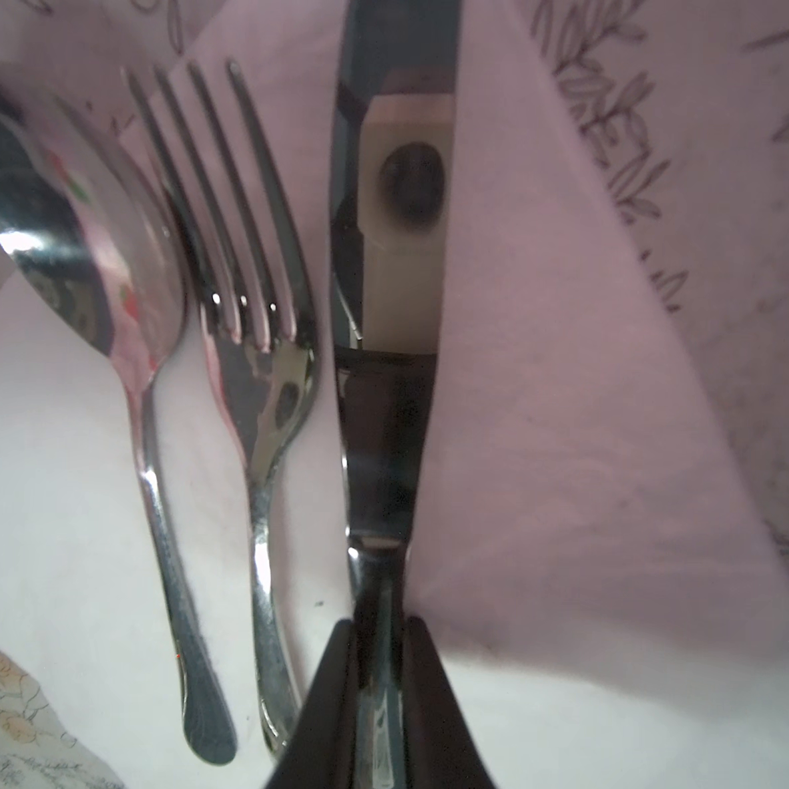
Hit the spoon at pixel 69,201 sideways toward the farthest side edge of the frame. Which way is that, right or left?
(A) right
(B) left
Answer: (A) right
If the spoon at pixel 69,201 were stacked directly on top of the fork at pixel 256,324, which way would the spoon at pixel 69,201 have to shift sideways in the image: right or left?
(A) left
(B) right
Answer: (B) right
